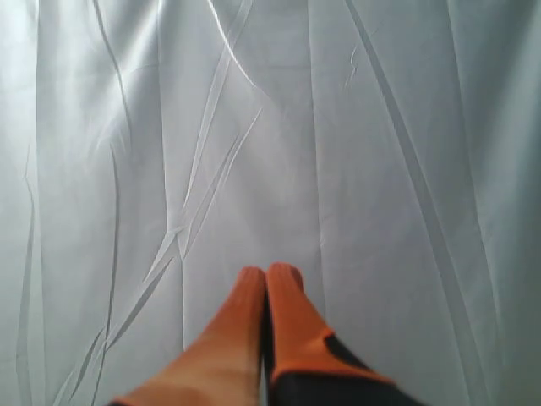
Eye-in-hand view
- point <107, 74>/point <471, 394> closer to camera: point <471, 394>
- point <421, 200>/point <28, 86> closer to camera: point <421, 200>
- point <519, 108> range from camera: 0.706 meters
